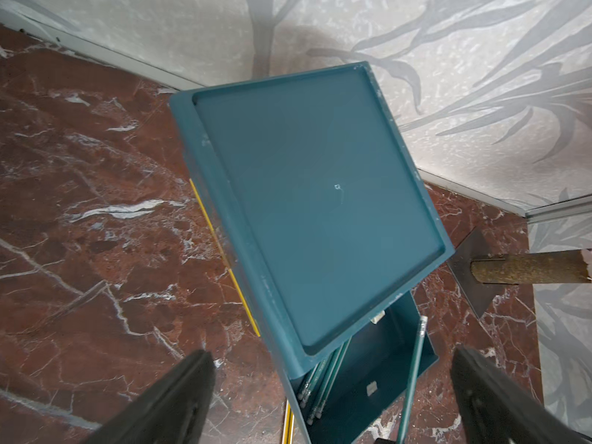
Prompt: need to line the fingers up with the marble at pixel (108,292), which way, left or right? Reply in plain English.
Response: The marble at pixel (108,292) is positioned to the gripper's left.

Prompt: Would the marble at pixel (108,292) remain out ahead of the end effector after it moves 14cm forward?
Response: yep

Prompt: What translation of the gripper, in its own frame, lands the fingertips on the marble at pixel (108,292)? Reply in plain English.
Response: Measured from the fingertips in the gripper frame, the marble at pixel (108,292) lies 27.8cm to the left, 12.5cm down and 17.6cm forward.

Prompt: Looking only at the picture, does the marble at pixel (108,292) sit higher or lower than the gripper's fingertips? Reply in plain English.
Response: The marble at pixel (108,292) is higher in the picture.

